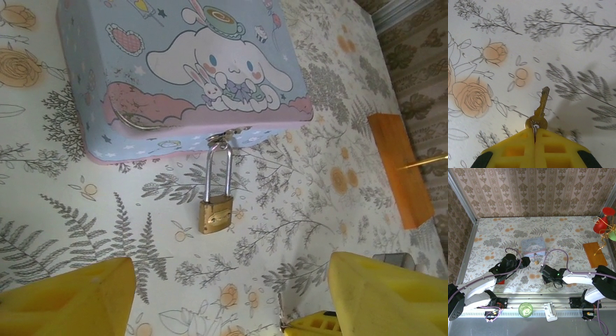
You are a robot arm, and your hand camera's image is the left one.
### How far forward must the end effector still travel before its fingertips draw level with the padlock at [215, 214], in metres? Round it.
0.11 m.

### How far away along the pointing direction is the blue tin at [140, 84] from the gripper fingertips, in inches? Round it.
3 in.

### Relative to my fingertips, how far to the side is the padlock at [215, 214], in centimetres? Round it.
Left by 1 cm.

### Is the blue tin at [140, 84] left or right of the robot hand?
Left.

